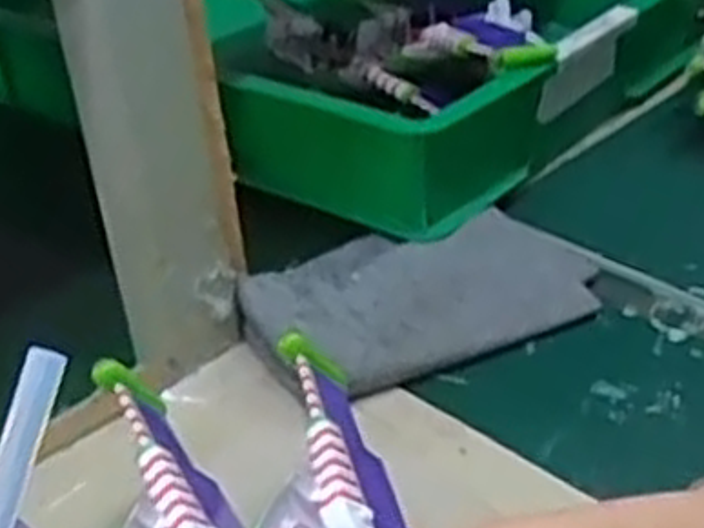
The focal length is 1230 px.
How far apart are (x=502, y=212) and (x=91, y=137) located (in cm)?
25.3

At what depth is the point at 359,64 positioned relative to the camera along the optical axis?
33.13 inches

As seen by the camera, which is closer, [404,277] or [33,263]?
[404,277]

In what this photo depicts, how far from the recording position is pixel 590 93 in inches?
31.73

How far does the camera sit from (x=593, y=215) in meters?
0.733

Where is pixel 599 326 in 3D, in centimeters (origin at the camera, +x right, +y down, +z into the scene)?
(13.4, 3.4, 65.8)

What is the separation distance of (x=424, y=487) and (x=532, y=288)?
0.517 ft

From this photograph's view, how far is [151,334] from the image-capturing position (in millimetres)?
633

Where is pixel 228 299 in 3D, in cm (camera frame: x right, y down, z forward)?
(-6.2, 1.8, 63.6)

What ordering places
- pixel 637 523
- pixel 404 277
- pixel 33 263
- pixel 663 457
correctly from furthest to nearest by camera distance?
pixel 33 263 → pixel 404 277 → pixel 663 457 → pixel 637 523

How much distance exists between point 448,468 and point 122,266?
18.9 cm

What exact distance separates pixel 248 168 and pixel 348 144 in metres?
0.081

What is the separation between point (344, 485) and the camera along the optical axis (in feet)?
1.502

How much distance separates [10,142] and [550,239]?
0.472m

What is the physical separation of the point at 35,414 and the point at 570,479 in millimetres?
349

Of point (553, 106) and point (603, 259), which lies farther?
point (553, 106)

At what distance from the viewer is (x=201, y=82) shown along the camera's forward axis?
0.589 meters

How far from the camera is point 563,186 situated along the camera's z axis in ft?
2.526

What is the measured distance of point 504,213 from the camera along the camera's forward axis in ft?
2.386

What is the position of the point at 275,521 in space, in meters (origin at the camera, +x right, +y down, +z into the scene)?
(-0.027, 0.092, 0.442)

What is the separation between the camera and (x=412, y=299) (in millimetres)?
654

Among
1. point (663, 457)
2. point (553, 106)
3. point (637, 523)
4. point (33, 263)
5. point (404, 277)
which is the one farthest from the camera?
point (33, 263)
